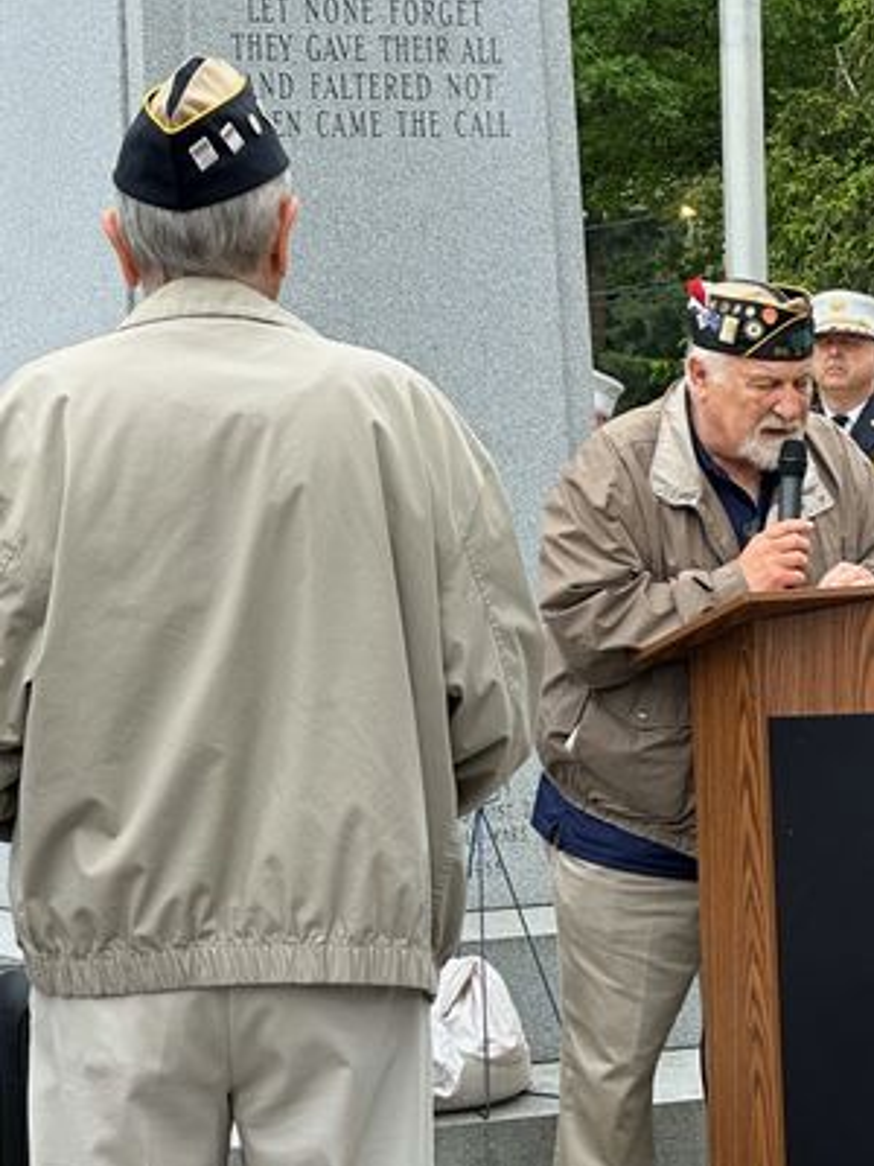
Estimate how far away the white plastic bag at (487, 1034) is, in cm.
1075.8
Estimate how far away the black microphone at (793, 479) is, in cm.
930.2
